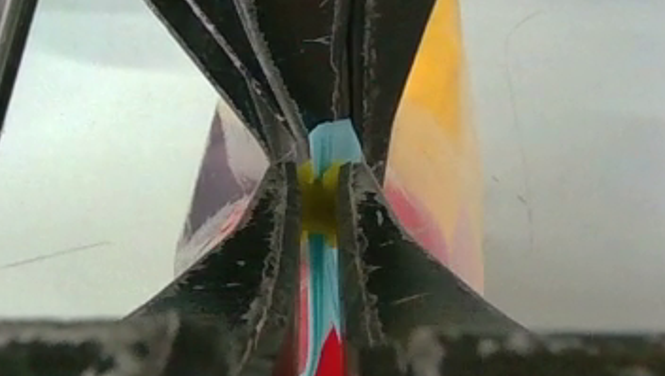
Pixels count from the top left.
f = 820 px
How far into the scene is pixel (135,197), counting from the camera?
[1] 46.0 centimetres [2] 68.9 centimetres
1
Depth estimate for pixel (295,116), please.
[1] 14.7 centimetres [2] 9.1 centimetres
1
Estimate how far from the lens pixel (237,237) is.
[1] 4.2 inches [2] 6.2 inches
1
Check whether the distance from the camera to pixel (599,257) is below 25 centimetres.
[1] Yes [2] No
2
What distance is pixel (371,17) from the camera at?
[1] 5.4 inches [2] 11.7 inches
1
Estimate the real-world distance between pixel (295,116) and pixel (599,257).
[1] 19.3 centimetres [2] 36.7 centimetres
2
